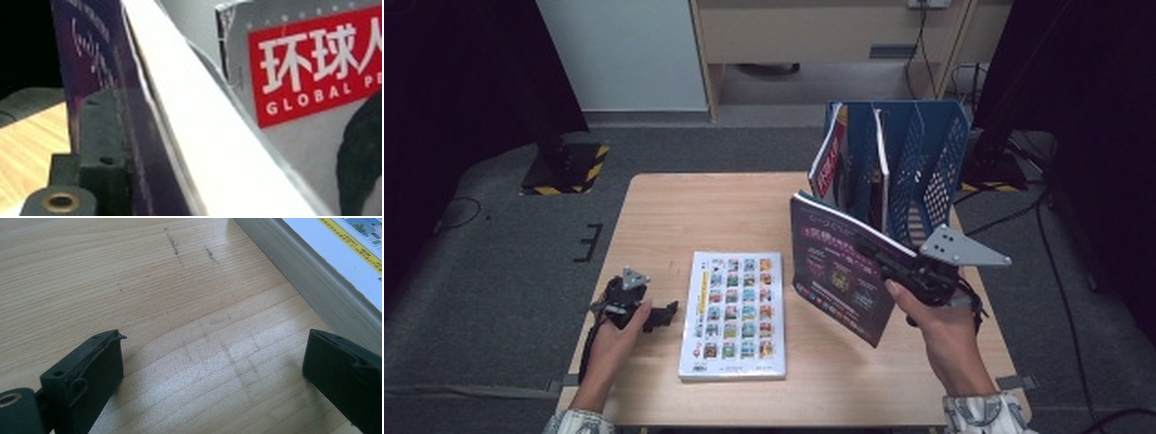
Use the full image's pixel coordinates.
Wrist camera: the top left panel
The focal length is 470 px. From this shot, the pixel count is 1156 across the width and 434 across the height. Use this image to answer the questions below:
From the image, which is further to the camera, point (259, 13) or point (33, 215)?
point (259, 13)

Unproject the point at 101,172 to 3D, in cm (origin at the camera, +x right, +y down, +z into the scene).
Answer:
(-1.7, 1.2, 8.5)

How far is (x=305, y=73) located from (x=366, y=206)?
0.093m

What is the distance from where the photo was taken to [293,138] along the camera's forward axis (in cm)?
25.4

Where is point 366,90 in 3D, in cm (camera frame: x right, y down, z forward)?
(9.3, -1.0, 27.8)

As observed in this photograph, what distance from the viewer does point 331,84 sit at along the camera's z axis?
0.264 metres

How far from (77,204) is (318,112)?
0.679 ft

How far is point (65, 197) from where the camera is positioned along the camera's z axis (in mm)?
73

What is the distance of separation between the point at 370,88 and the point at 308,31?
55mm

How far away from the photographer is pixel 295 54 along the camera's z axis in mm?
249

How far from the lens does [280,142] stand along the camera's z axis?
25.0 centimetres

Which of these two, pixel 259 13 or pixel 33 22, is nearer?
pixel 259 13

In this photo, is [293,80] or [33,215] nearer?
[33,215]

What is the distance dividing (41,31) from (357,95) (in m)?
1.659

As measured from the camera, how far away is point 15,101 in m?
1.914

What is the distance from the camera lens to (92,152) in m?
0.089

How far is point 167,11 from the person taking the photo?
1929 mm
